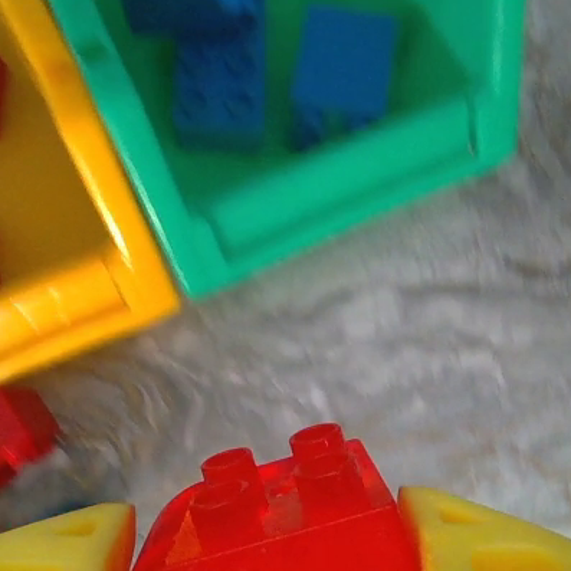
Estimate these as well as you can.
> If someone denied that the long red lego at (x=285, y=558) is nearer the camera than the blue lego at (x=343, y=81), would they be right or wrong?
wrong
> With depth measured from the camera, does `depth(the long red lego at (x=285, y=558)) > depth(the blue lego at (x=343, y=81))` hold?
no
